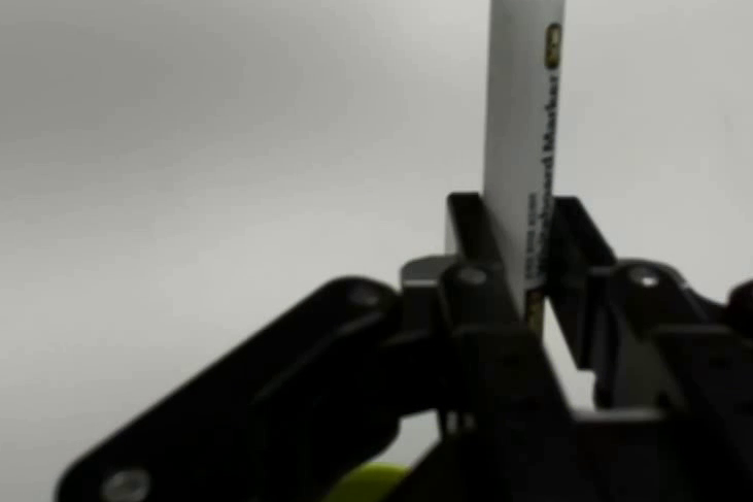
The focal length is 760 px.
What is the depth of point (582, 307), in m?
0.14
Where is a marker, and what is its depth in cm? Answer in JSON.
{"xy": [527, 0], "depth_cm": 14.8}
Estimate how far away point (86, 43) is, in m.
0.40
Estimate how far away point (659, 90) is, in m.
0.46
